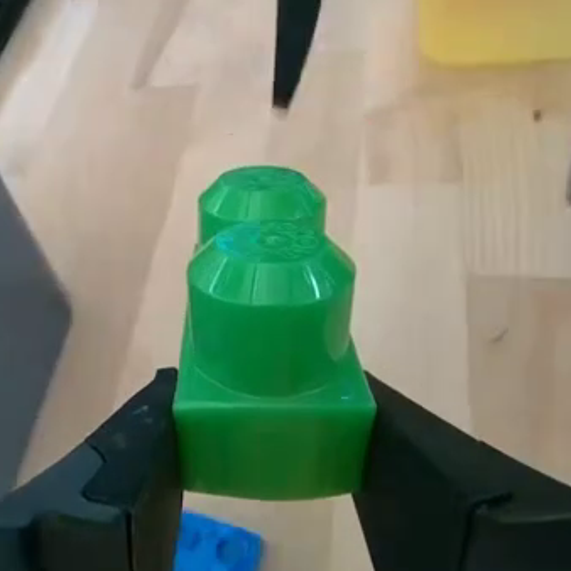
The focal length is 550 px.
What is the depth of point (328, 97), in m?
0.293
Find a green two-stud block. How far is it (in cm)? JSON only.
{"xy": [269, 345], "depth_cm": 8.3}
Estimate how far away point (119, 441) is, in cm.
7.4
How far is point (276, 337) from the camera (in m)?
0.082
